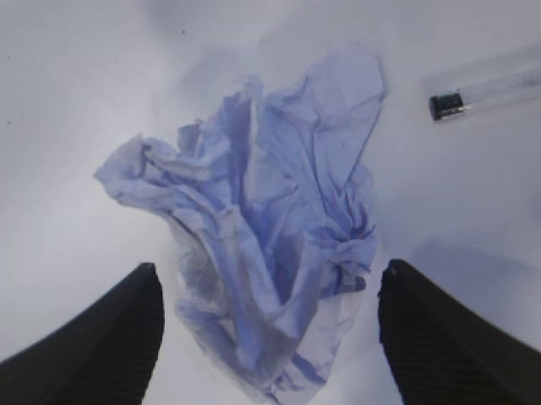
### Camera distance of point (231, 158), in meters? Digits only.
0.111

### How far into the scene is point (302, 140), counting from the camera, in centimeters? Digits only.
15.0

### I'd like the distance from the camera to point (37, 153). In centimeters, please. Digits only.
17.4

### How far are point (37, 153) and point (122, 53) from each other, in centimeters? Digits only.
5.6

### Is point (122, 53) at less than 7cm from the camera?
Nope.

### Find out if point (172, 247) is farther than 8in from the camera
Nope.

